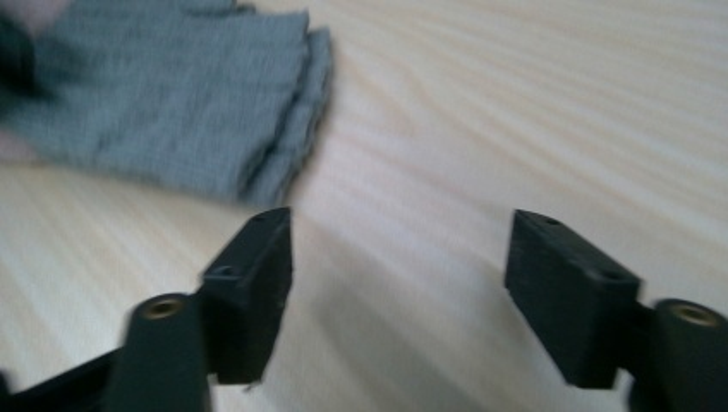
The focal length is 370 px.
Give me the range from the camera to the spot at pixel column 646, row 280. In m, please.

0.108 m

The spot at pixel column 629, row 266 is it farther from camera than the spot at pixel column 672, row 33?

No

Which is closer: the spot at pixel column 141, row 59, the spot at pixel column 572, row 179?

The spot at pixel column 572, row 179

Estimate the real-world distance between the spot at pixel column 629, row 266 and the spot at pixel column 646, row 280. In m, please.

0.005 m

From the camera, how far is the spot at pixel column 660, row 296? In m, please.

0.106 m

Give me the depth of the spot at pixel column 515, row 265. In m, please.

0.087 m

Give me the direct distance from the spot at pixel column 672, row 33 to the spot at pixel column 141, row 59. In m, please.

0.214 m

